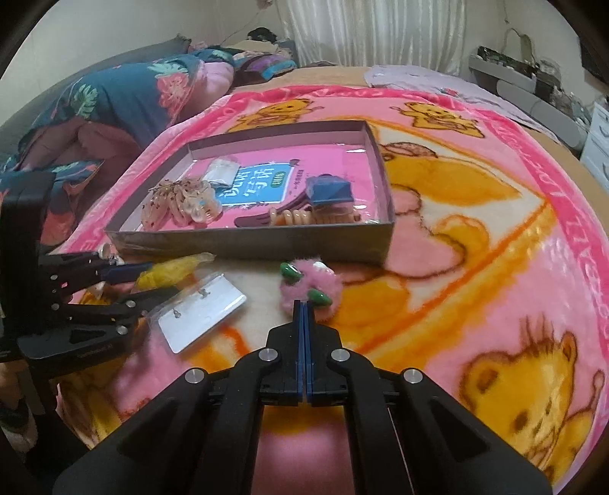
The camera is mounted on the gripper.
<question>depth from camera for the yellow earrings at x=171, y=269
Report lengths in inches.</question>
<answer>6.4 inches</answer>
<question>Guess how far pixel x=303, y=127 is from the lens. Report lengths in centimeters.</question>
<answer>31.4 centimeters</answer>
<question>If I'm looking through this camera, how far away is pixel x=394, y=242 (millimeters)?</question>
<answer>187 millimeters</answer>
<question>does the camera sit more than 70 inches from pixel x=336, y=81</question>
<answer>No</answer>
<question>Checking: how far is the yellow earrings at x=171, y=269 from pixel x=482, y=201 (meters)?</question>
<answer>0.316 meters</answer>
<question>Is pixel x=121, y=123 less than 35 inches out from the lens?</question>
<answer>Yes</answer>
